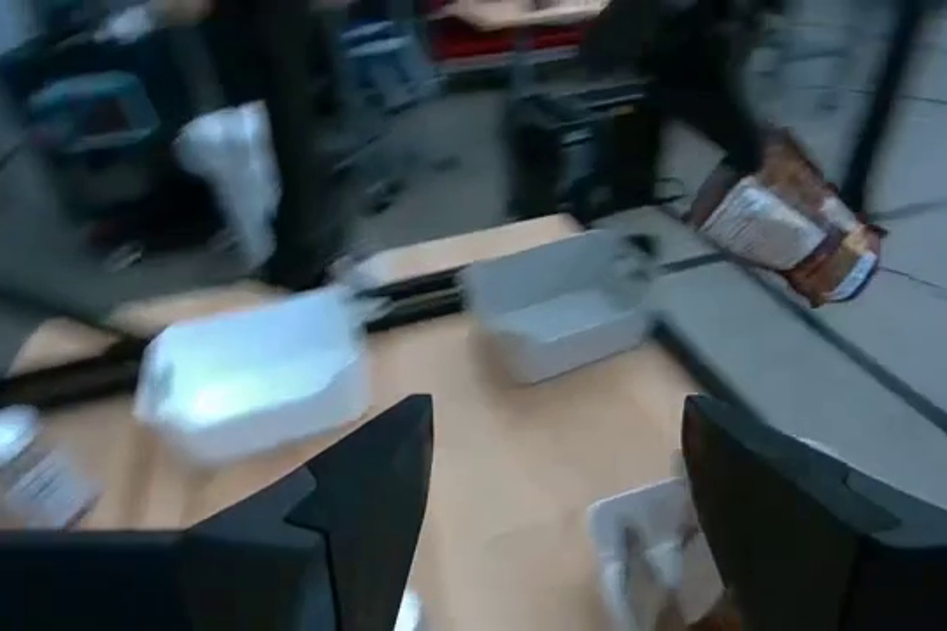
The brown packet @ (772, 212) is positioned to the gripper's right.
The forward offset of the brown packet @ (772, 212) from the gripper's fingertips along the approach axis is 23.6 cm.
